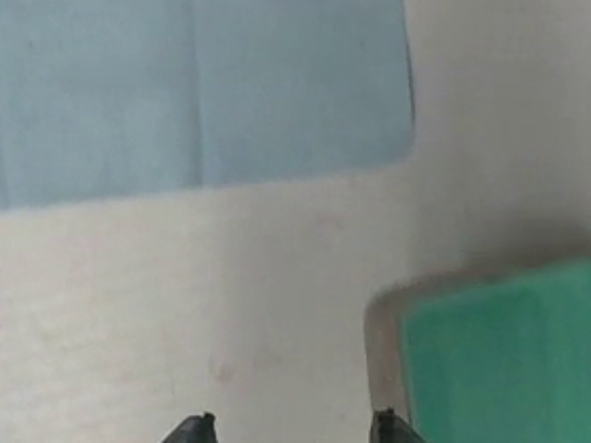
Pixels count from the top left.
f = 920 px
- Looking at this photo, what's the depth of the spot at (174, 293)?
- 25.5 cm
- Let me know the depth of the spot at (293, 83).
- 24.7 cm
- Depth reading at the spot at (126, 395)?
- 25.9 cm
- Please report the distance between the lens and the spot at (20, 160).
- 25.4 cm
